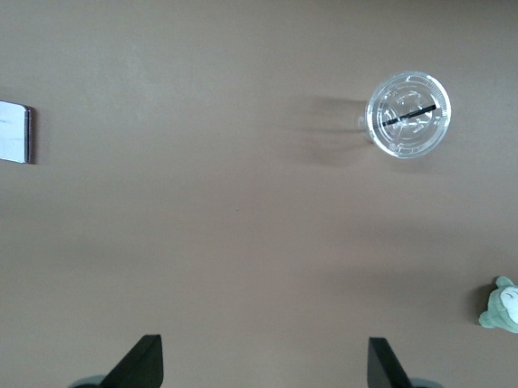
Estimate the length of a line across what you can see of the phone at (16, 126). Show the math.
Real size ≈ 8.7 cm
Edges: (16, 103), (16, 162)
Apparent size = 162 − 103 = 59 px
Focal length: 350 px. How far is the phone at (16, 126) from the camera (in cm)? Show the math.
Distance from the camera = focal length × real size / apparent size = 350 × 8.7 / 59 = 51.6 cm
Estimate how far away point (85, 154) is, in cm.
54.3
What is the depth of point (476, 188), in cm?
56.6
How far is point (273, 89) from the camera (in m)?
0.530
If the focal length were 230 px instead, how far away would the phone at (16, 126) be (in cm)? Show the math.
Distance from the camera = focal length × real size / apparent size = 230 × 8.7 / 59 = 33.9 cm
